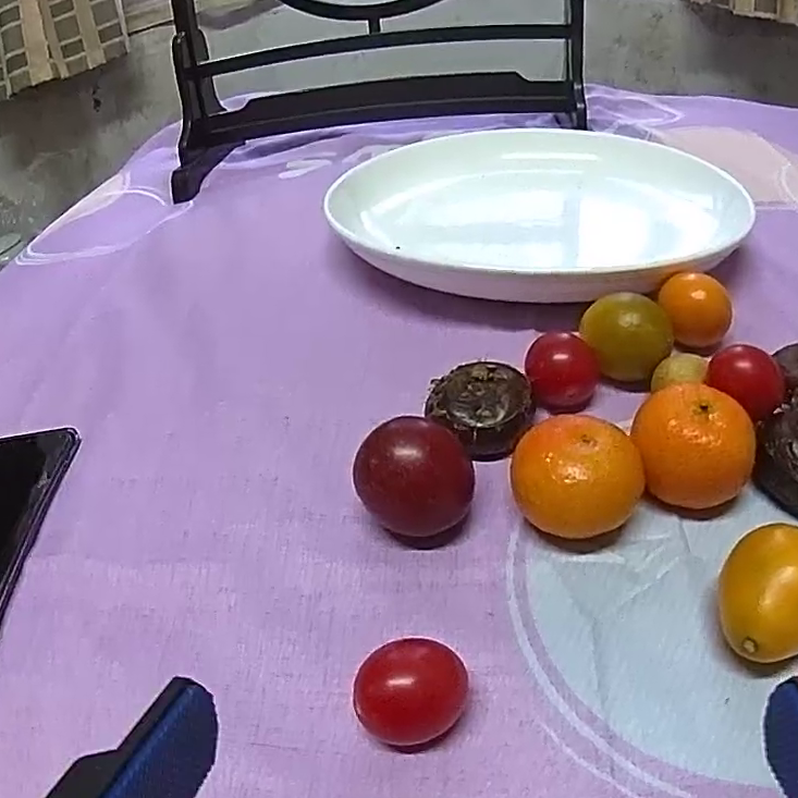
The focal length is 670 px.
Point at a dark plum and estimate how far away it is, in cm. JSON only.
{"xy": [413, 477], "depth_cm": 20.5}
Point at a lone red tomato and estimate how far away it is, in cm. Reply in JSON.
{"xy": [410, 692], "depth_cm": 16.2}
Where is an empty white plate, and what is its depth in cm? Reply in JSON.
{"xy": [541, 213], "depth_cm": 40.1}
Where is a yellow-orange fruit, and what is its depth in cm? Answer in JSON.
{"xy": [777, 591], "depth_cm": 16.9}
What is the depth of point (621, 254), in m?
0.354
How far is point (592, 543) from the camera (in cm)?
22.1
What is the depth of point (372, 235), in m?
0.373
